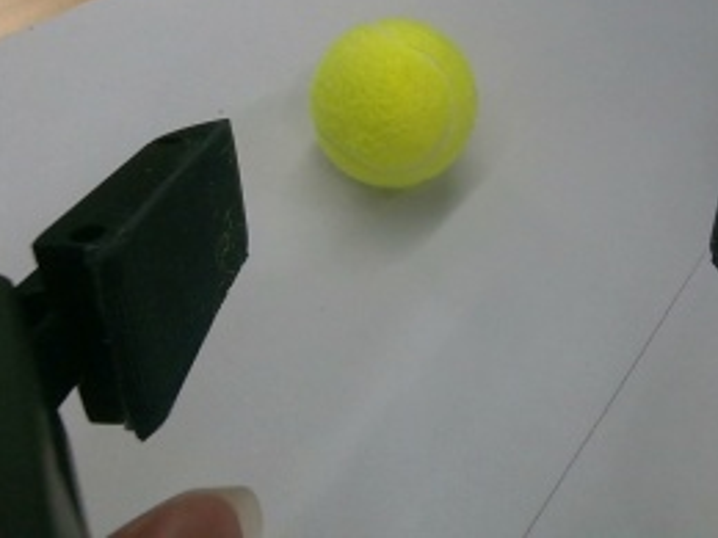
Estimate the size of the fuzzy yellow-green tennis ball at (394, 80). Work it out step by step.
Real span ≈ 6.1 cm
Edge pixels: (394, 20), (394, 186)
Span in the image = 186 - 20 = 166 px
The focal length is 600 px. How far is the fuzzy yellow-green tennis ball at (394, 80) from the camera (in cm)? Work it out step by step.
Distance from the camera = focal length * real span / span in the image = 600 * 6.1 / 166 = 22.0 cm
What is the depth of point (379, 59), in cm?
21.2
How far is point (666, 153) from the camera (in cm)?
29.9
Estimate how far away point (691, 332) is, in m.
0.242
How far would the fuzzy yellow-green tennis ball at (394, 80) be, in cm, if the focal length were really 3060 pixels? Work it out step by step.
Distance from the camera = focal length * real span / span in the image = 3060 * 6.1 / 166 = 112.4 cm
